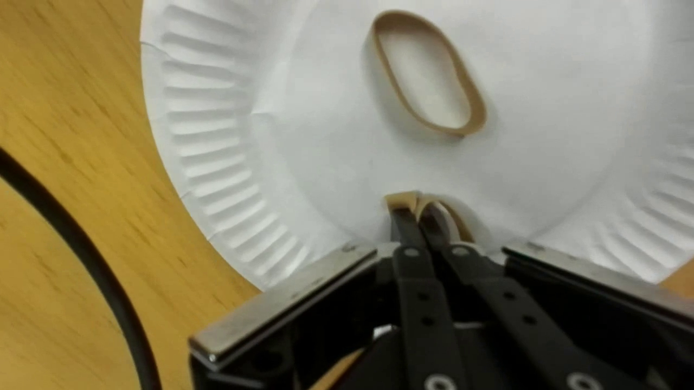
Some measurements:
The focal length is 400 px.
**How far into the scene is point (599, 184), counting from the camera?**
167 millimetres

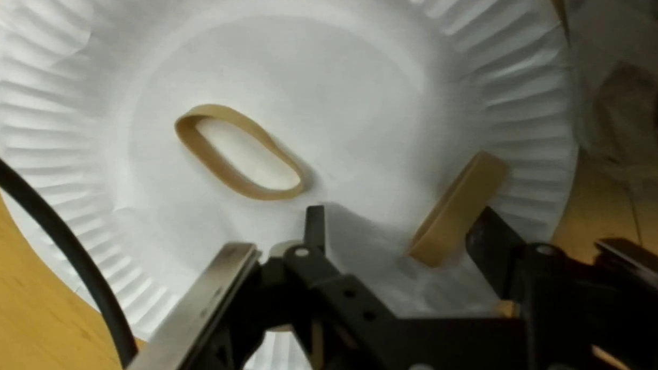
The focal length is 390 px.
**How far into the scene is point (311, 123), counting from the camera?**
157 millimetres

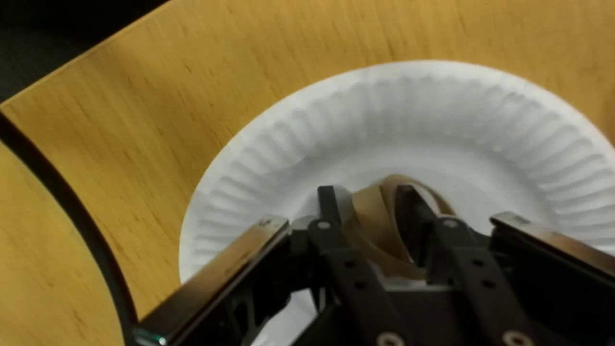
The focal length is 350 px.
**How far into the scene is point (225, 73), counting from the camera?**
161 millimetres

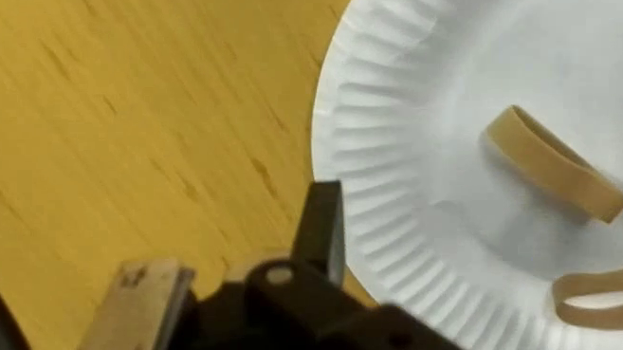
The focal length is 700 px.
**How far into the scene is point (335, 214), counting from the camera?**
143 millimetres

